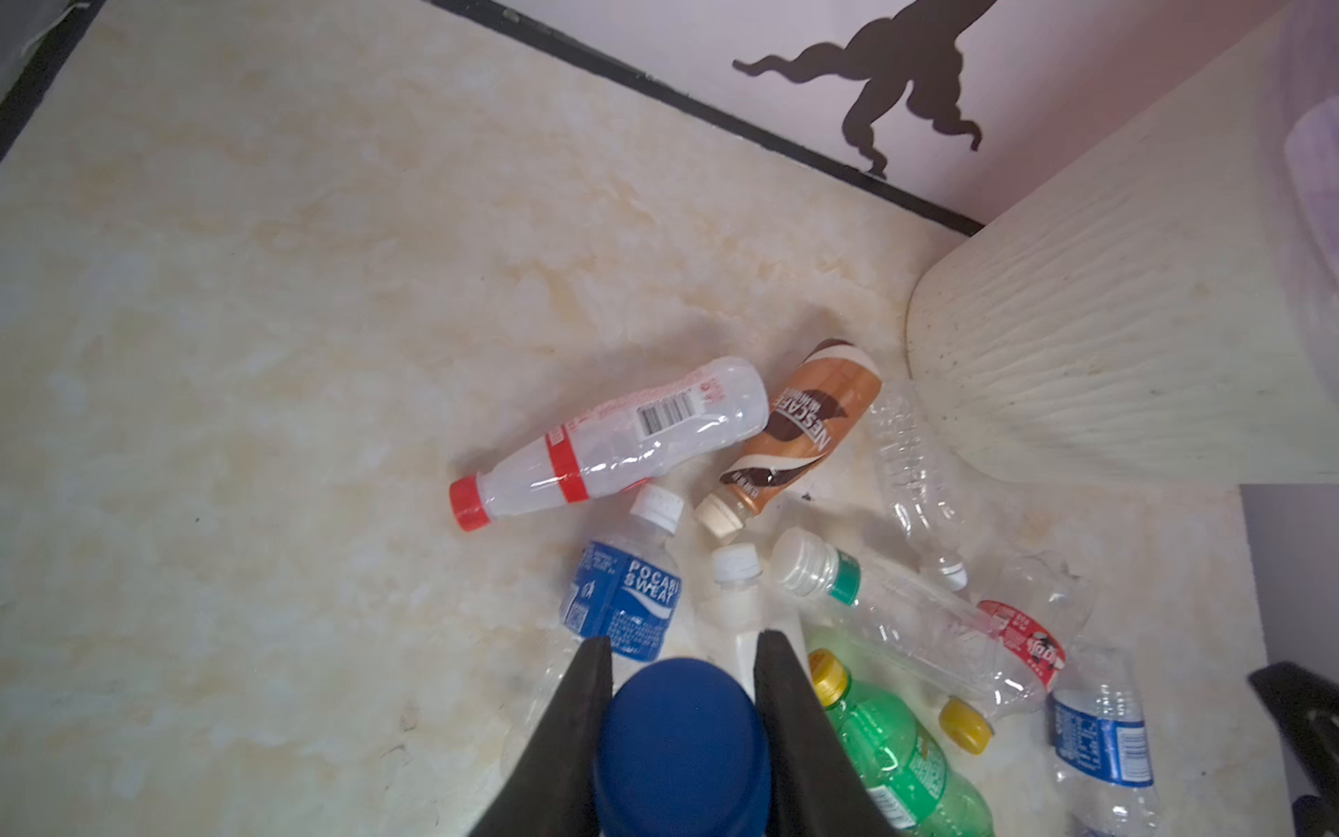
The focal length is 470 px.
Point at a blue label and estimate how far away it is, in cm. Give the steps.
Pixel: (621, 602)
Opposite edges: (572, 582), (669, 621)
Apparent size = √((669 − 572)² + (621 − 582)²) = 105 px
Actual size ≈ 5.9 cm
Distance from the camera = focal length × actual size / apparent size = 470 × 5.9 / 105 = 26.4 cm
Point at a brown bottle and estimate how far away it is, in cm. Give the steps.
Pixel: (834, 385)
Opposite edges: (715, 534), (861, 351)
Apparent size = √((861 − 715)² + (534 − 351)²) = 234 px
Actual size ≈ 16.0 cm
Distance from the camera = focal length × actual size / apparent size = 470 × 16.0 / 234 = 32.1 cm
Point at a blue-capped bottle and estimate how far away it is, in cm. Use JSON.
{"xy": [1099, 765], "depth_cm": 35.5}
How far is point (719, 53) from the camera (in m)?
0.413
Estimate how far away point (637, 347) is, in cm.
35.7
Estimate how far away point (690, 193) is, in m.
0.401
